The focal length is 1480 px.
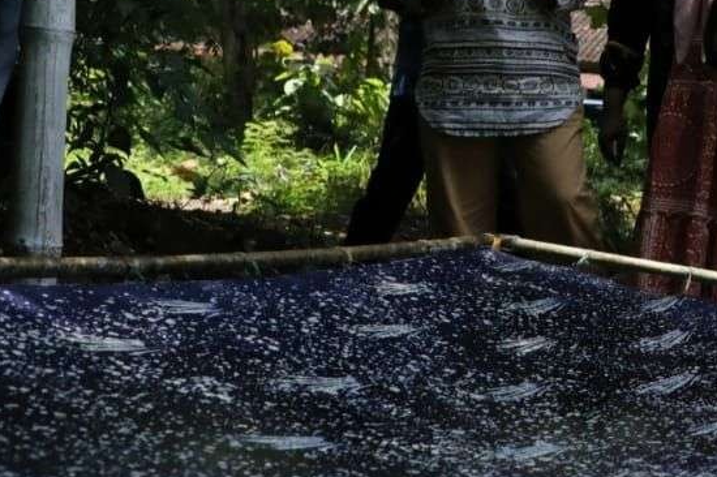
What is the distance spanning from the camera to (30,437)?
168 centimetres

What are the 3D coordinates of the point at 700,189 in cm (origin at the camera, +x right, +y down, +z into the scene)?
(88, -12, 374)

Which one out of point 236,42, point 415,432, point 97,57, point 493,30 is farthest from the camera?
point 236,42

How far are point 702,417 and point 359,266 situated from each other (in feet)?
2.62

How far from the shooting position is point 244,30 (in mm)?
9722

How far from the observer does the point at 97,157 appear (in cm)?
517

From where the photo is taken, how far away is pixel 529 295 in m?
2.85

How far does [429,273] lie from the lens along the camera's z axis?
285cm

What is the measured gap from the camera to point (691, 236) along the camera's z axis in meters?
3.76

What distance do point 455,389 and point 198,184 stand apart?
917 centimetres

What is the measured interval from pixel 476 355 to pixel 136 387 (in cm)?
70

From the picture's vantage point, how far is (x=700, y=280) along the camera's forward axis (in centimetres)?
327

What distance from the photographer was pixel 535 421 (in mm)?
2175

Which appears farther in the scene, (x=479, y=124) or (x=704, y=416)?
(x=479, y=124)

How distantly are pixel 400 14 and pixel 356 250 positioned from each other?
184 cm

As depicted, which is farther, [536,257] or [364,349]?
[536,257]

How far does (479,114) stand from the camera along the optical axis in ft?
12.7

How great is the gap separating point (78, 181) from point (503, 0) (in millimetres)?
2020

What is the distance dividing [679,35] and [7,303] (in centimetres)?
225

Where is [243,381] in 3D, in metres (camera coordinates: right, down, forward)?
(-0.16, 0.20, 2.11)

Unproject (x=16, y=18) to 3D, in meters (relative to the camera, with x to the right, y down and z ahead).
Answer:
(-0.74, -0.48, 3.31)

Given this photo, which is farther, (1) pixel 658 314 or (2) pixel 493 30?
(2) pixel 493 30

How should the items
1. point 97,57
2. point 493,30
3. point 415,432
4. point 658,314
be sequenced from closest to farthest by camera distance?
point 415,432 < point 658,314 < point 493,30 < point 97,57
